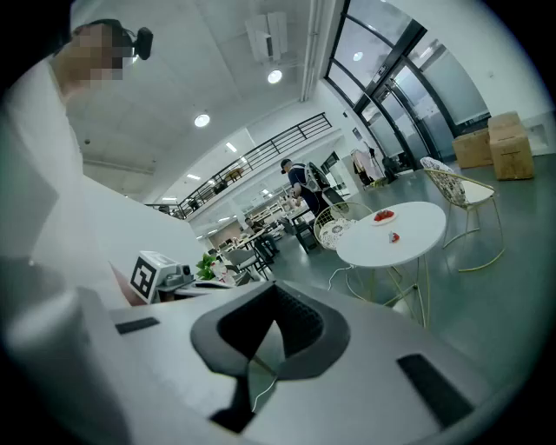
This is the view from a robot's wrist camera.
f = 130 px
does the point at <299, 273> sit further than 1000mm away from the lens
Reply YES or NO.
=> YES.
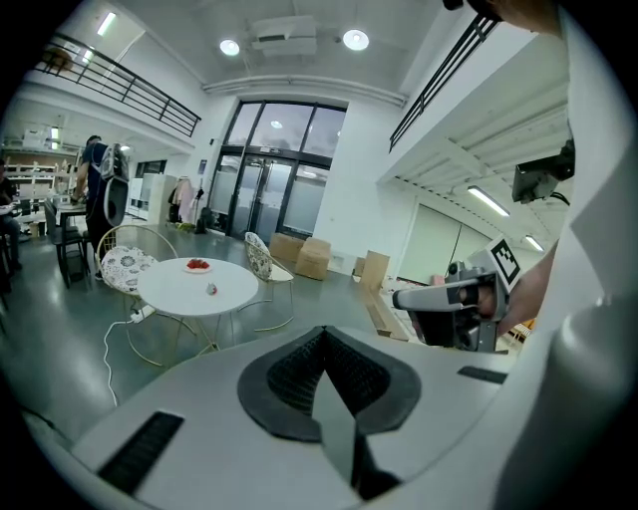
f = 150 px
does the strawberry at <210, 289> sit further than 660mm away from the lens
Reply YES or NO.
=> NO.
